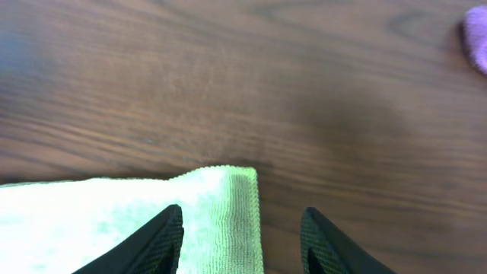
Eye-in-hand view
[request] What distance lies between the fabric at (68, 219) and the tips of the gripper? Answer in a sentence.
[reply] The gap is 118 millimeters.
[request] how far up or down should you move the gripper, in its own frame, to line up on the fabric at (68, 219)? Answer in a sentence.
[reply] It's 37 millimeters down in the gripper's frame.
